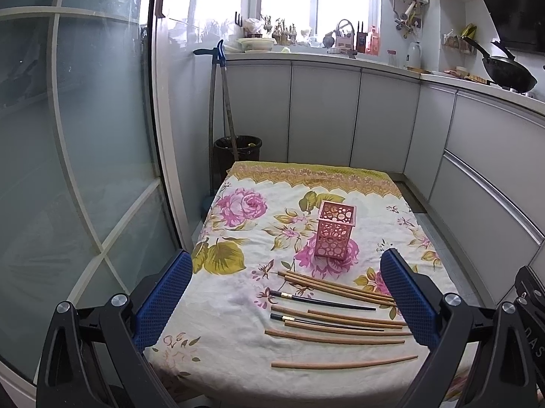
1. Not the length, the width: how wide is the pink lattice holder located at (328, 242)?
approx. 2.6 inches
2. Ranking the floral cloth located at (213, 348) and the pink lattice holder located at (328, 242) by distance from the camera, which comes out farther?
the pink lattice holder
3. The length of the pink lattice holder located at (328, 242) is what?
approx. 4.5 inches
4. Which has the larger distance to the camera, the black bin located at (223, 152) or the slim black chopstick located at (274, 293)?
the black bin
